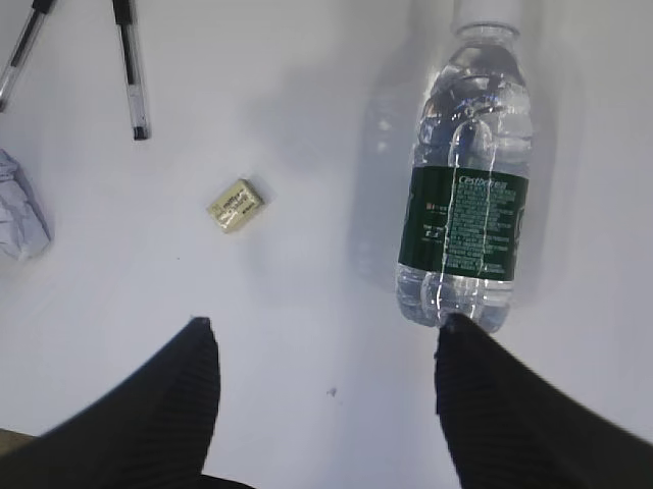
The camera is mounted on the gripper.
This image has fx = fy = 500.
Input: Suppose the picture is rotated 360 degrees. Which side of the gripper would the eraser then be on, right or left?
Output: left
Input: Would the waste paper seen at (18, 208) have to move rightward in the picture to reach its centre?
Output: yes
